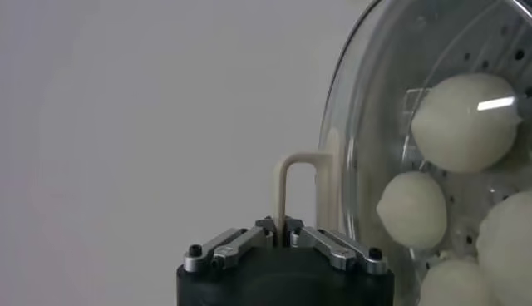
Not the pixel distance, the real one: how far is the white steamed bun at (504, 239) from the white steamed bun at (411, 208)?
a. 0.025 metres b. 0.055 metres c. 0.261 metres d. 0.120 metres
d
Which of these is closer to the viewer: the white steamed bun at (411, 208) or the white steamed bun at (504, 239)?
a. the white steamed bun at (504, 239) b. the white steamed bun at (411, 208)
a
